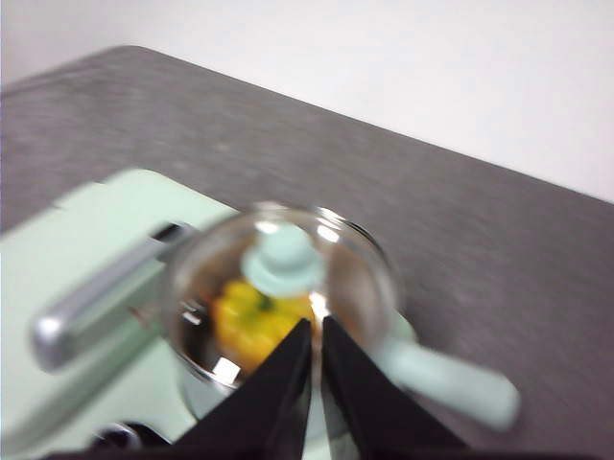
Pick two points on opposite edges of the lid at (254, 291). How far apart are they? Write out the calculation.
Actual size: about 15.4 cm
Edges: (162, 316), (384, 258)
Size in the image = sqrt((384 - 162)^2 + (316 - 258)^2) = 229 px
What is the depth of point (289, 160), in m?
0.65
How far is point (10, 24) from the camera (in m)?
1.18
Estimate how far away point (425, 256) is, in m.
0.52
